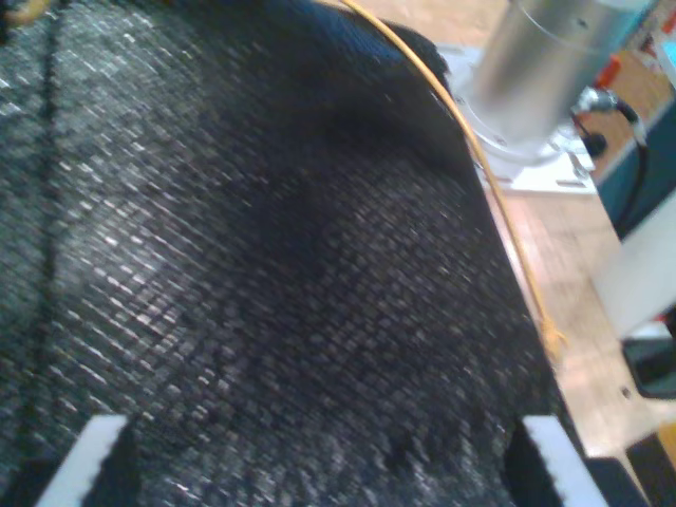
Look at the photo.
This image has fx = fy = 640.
Give the 3D distance separating the surface at (32, 200) and the surface at (118, 252). Give it in m.
0.056 m
Is it the case that the surface at (17, 175) is closer to the camera than the surface at (58, 481)?
No
Judging from the image, how far is the surface at (17, 175) from the surface at (494, 237), in m?
0.292 m
How far is the surface at (369, 477) from me, looking through this camera, in m?
0.306 m
How long would a straight line from the surface at (369, 477) to the surface at (150, 155) be, in m?
0.222 m
Is the surface at (118, 252) nearer the camera than the surface at (494, 237), or is it the reverse?
The surface at (118, 252)
Does the surface at (32, 200) sit beyond the 0.6 m mark from the camera?
No
